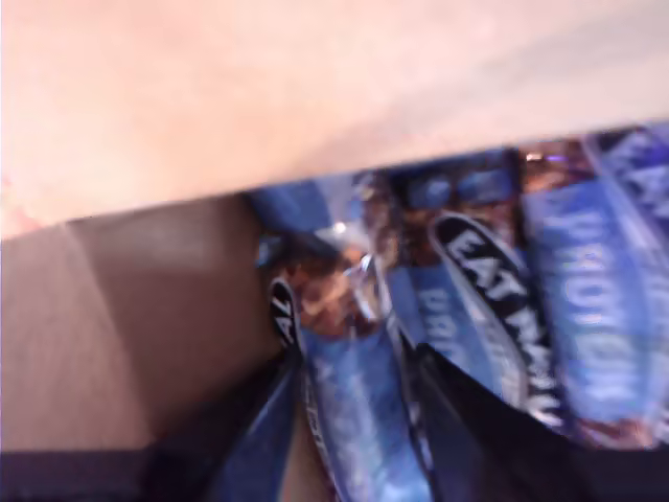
Is the bar located at (355, 445) or the spot at pixel (78, 237) the nearer one? Return JSON.
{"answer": "spot at pixel (78, 237)"}
Is the spot at pixel (617, 372) or the spot at pixel (157, 218) the nearer one? Return JSON.
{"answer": "spot at pixel (157, 218)"}
What's the distance from my viewpoint to the spot at pixel (322, 455), in cm? Return JSON.
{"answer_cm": 13.3}
What is the depth value of the spot at pixel (632, 211), in cm? Return JSON.
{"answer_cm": 10.8}
